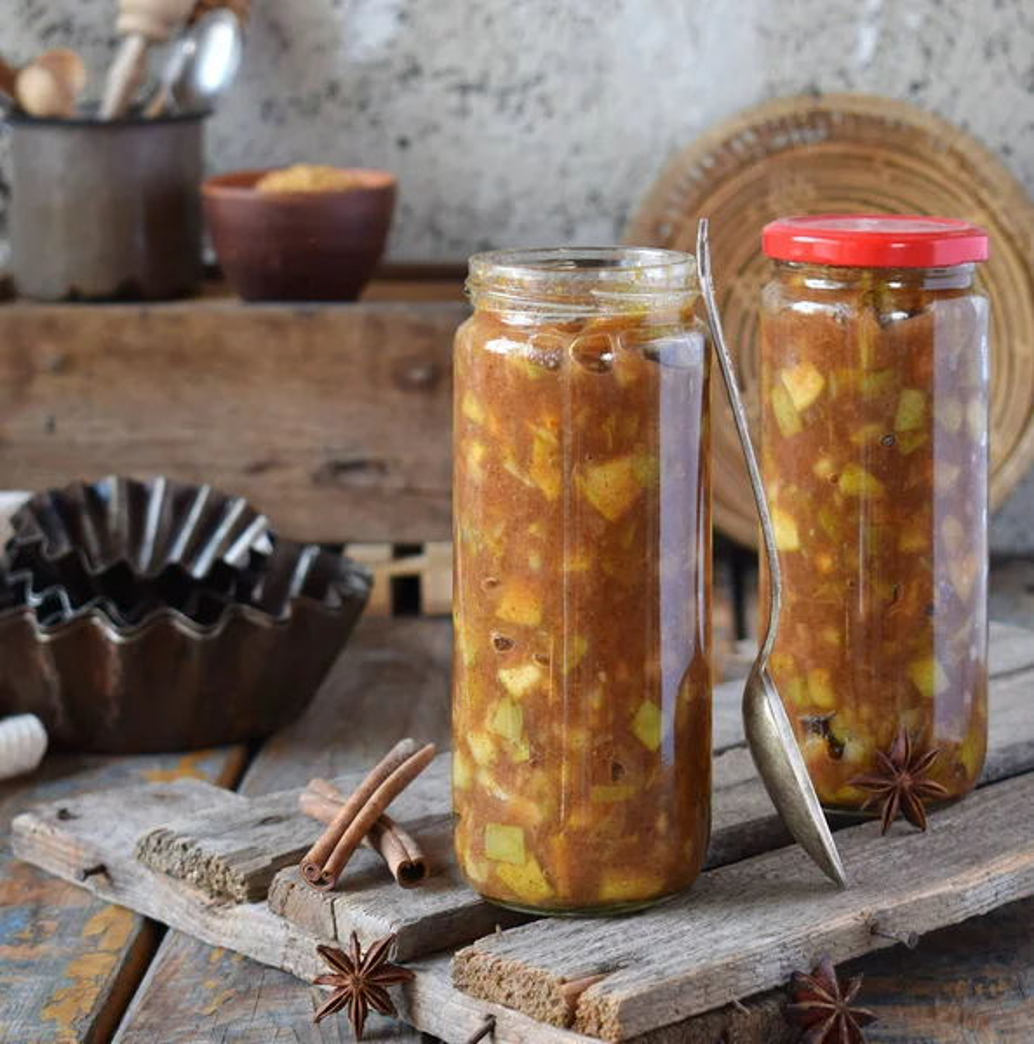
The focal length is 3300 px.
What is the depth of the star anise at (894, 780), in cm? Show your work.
Endpoints: (938, 751), (878, 817)
True span ~ 2.5 cm
Apparent span = sqrt((938 - 878)**2 + (817 - 751)**2) = 89 px
Depth = focal length * true span / apparent span = 3300 * 2.5 / 89 = 92.7 cm
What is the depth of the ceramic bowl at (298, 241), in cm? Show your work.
Endpoints: (204, 213), (393, 213)
True span ~ 7.5 cm
Apparent span = 393 - 204 = 189 px
Depth = focal length * true span / apparent span = 3300 * 7.5 / 189 = 131.0 cm
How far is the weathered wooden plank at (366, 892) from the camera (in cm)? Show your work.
Endpoints: (135, 856), (451, 784)
True span ~ 9.1 cm
Apparent span = sqrt((451 - 135)**2 + (856 - 784)**2) = 324 px
Depth = focal length * true span / apparent span = 3300 * 9.1 / 324 = 92.7 cm
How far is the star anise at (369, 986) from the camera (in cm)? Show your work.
Endpoints: (355, 935), (356, 1040)
True span ~ 2.7 cm
Apparent span = sqrt((356 - 355)**2 + (1040 - 935)**2) = 105 px
Depth = focal length * true span / apparent span = 3300 * 2.7 / 105 = 84.9 cm
